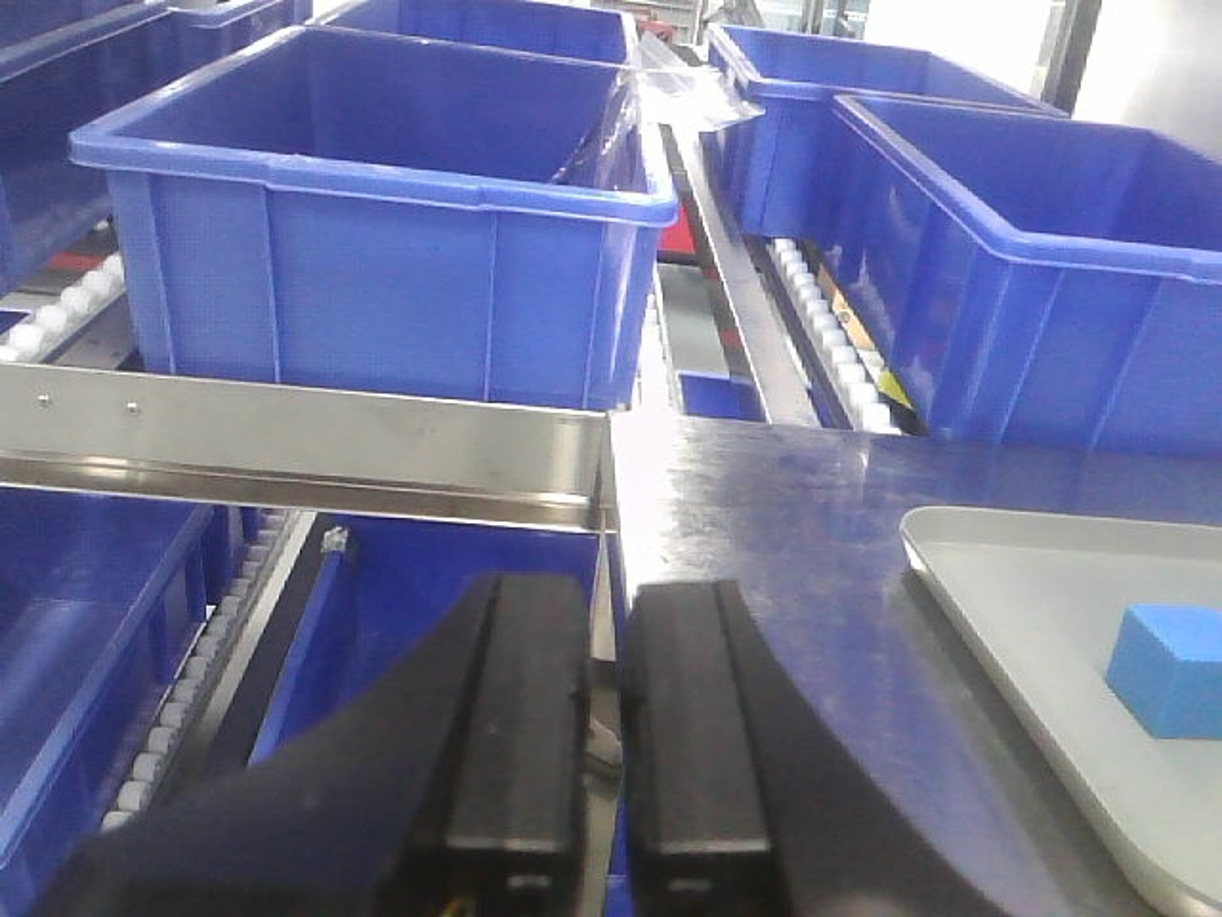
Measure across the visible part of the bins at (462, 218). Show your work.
Real size ≈ 31.9 cm
Endpoints: (111, 189), (657, 235)
Apparent size = √((657 − 111)² + (235 − 189)²) = 548 px
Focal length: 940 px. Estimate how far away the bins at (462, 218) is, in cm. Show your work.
Depth = focal length × real size ÷ apparent size = 940 × 31.9 ÷ 548 = 54.7 cm
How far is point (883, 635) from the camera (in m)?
0.40
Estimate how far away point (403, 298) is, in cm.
58.8
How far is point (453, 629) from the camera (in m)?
0.10
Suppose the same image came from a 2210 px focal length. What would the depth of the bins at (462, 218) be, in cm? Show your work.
Depth = focal length × real size ÷ apparent size = 2210 × 31.9 ÷ 548 = 128.6 cm
